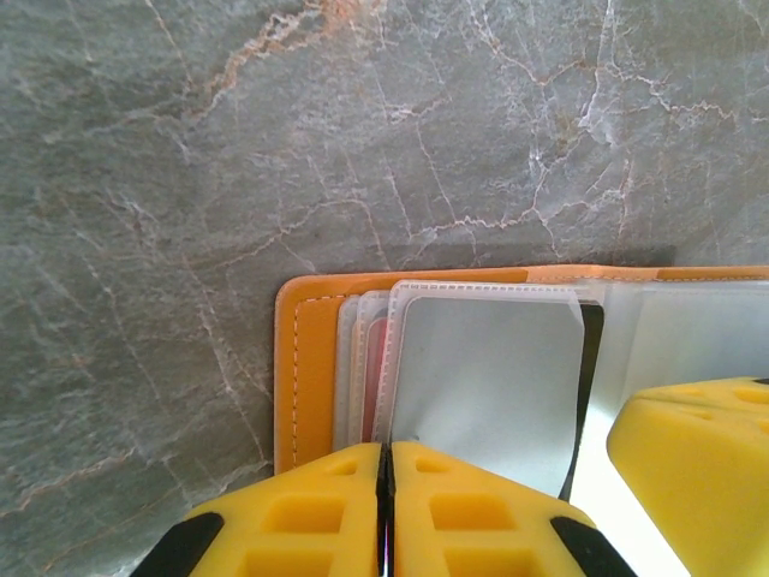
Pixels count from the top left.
- gripper lateral delta to the card holder at (315,361): left: 0.5 in
- the card holder at (315,361) up/down offset (gripper frame): up: 0.8 in
